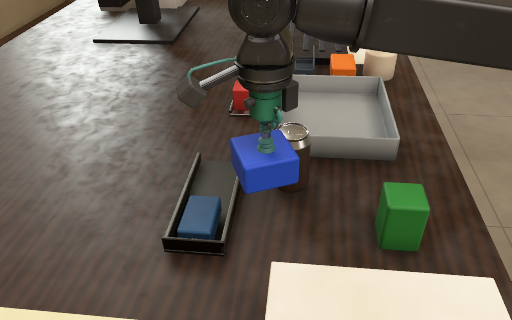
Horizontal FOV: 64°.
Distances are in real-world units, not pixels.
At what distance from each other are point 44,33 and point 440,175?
1.31m

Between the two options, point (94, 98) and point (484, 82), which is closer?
point (94, 98)

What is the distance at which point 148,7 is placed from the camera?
1.36m

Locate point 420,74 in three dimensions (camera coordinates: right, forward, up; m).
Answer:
(1.117, 2.799, 0.580)

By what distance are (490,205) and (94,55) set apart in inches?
64.79

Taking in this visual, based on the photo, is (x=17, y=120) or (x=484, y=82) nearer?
(x=17, y=120)

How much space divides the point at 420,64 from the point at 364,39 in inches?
109.88

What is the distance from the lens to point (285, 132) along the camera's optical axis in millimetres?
652

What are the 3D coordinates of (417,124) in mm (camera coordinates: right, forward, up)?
(338, 862, 74)

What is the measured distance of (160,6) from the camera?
5.037ft

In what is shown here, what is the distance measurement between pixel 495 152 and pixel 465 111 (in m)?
0.41

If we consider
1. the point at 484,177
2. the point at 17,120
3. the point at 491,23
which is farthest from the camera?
the point at 484,177

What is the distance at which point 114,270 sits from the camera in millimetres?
575

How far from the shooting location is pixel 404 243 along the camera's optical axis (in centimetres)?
57.7

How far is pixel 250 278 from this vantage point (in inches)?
21.97

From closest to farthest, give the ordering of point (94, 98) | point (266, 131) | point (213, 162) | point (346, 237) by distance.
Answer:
point (266, 131) < point (346, 237) < point (213, 162) < point (94, 98)

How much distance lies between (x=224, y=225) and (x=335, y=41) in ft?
1.03

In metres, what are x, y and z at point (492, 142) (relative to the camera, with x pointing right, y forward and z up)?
(1.221, 2.128, 0.090)

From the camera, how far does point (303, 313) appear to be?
1.244 feet

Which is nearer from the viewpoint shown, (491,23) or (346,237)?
(491,23)

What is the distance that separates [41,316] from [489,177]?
197.0cm

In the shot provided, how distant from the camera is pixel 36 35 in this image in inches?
53.94

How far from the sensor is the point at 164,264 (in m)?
0.58
